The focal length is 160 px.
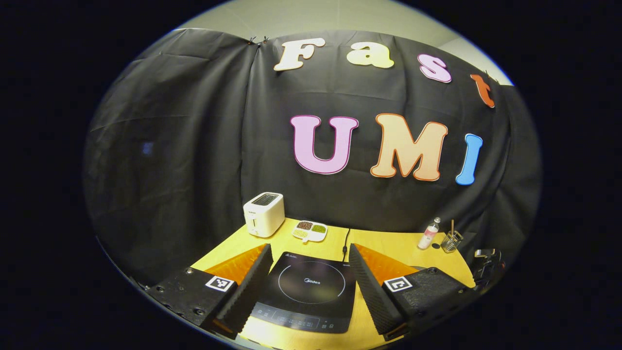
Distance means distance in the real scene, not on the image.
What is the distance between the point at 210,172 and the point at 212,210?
0.226m

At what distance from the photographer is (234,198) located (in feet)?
2.589

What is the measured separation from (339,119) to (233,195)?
69.8cm

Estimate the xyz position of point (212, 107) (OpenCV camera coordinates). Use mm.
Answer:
(-492, -396, 574)

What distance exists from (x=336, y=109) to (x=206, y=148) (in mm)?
634

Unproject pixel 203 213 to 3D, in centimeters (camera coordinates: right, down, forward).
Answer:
(-55.1, 20.3, 63.0)

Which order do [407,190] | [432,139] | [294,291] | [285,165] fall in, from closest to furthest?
[294,291] → [432,139] → [407,190] → [285,165]

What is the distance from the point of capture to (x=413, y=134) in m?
0.513

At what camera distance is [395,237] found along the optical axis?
60.7cm

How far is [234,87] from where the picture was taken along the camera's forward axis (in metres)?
0.634

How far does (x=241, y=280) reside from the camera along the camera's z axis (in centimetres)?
7.0

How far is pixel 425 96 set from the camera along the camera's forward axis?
43.9 centimetres

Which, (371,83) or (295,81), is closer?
(371,83)

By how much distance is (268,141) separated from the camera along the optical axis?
713 millimetres

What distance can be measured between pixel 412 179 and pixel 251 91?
935 millimetres

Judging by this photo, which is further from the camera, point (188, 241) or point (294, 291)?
point (188, 241)

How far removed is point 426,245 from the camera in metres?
0.473

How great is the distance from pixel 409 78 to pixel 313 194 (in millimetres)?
764

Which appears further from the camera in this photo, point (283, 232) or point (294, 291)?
point (283, 232)

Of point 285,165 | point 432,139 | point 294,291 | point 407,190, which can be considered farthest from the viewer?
point 285,165

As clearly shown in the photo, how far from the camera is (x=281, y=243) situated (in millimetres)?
585

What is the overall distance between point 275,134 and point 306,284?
2.280ft

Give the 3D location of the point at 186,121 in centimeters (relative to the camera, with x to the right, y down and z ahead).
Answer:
(-56.3, -28.6, 48.1)
